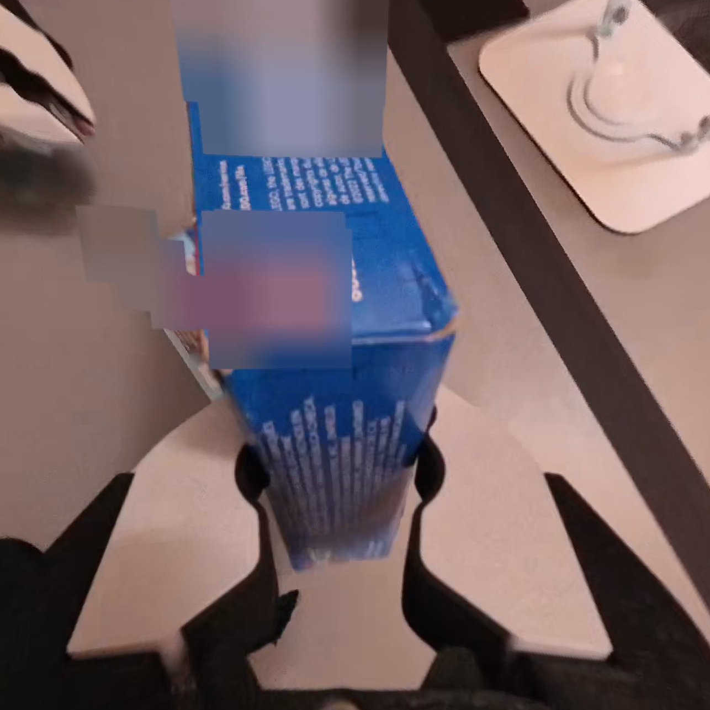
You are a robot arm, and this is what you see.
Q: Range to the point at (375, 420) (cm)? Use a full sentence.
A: From the lens, the point at (375, 420) is about 8.3 centimeters away.
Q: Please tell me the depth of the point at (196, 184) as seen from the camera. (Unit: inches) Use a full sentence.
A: Seen from the camera, the point at (196, 184) lies at a depth of 3.3 inches.
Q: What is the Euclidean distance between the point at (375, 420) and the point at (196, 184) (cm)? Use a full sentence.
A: The straight-line distance between the point at (375, 420) and the point at (196, 184) is 5.3 centimeters.
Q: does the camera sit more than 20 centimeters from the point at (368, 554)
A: No.
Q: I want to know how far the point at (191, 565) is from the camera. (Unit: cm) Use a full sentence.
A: The point at (191, 565) has a depth from the camera of 6.7 centimeters.
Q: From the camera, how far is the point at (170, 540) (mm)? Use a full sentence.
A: The estimated depth of the point at (170, 540) from the camera is 72 millimeters.
